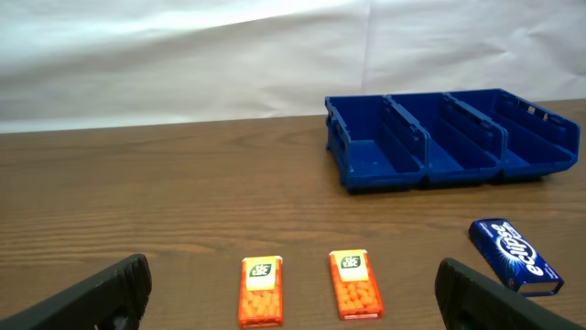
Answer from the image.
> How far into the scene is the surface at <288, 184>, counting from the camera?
The surface at <288, 184> lies at roughly 16.4 in from the camera.
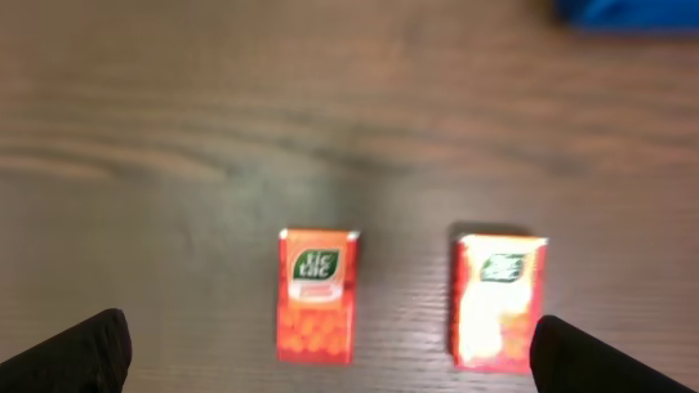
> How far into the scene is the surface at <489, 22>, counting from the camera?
The surface at <489, 22> lies at roughly 8.2 in from the camera.
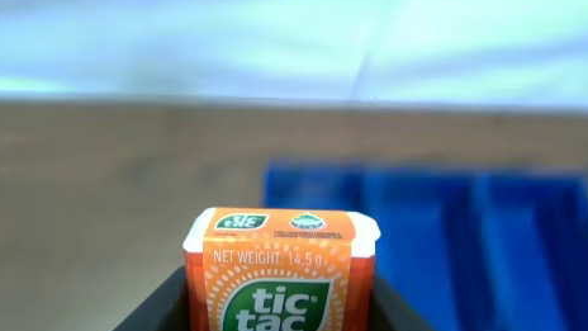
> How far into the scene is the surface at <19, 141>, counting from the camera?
The surface at <19, 141> lies at roughly 17.9 in from the camera.
